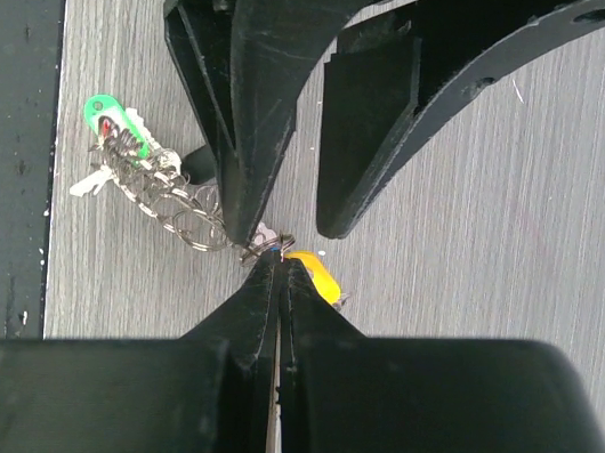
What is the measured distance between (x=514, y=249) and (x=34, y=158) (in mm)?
405

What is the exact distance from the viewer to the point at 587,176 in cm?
45.9

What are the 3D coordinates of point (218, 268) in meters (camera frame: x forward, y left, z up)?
(0.316, 0.059, -0.030)

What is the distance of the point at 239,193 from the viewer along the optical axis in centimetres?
13.6

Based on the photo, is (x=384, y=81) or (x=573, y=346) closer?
(x=384, y=81)

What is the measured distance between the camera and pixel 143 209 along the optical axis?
28.4 centimetres

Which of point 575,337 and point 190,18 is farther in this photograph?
point 575,337

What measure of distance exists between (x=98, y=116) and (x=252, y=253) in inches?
5.21

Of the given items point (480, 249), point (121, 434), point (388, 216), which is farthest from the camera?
point (480, 249)

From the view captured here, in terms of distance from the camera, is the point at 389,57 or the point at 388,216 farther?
the point at 388,216

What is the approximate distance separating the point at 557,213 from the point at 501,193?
0.261 ft

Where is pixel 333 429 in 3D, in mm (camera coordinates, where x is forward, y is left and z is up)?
(31, -2, -14)

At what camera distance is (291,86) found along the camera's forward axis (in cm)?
9.8

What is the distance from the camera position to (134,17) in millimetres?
271

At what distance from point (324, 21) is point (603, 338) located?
1.836 feet

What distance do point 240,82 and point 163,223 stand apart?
0.212 meters

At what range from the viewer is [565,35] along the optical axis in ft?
0.319

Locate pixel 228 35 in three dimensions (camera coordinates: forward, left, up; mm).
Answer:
(125, 21, 54)

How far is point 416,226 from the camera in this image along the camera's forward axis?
0.380 m

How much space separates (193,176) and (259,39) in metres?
0.223

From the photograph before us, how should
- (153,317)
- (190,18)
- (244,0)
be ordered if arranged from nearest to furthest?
1. (244,0)
2. (190,18)
3. (153,317)

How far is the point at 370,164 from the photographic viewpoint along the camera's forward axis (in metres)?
0.141

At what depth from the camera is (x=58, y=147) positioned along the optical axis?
10.42 inches
